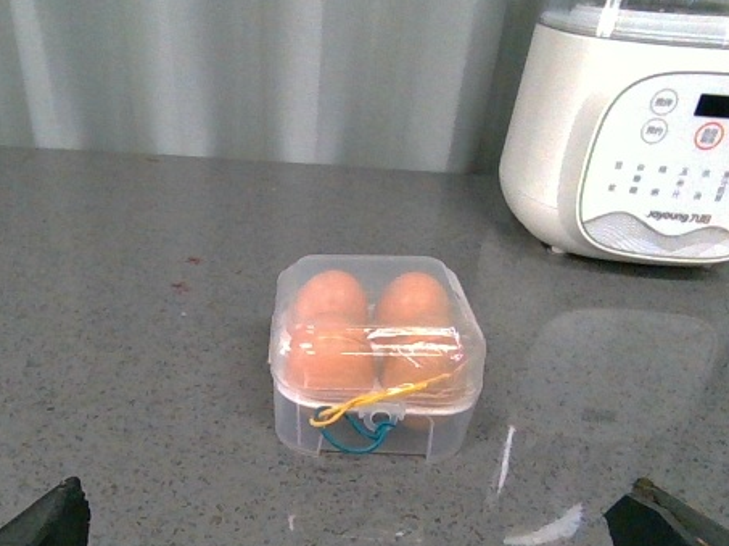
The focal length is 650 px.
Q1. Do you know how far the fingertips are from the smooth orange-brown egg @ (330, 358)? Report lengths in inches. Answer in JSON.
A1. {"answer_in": 7.3}

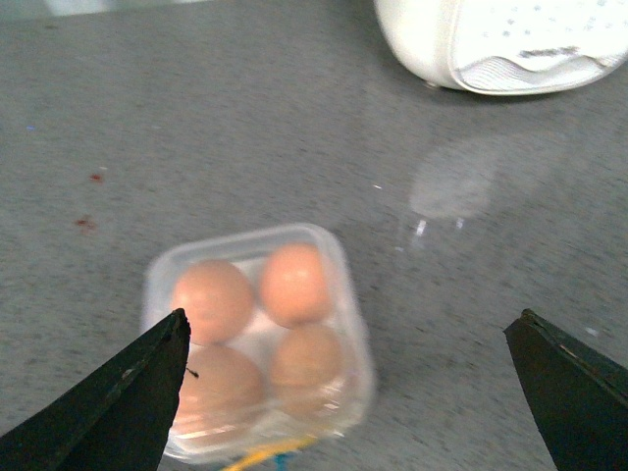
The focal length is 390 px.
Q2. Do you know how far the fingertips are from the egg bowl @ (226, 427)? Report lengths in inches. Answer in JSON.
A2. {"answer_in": 3.4}

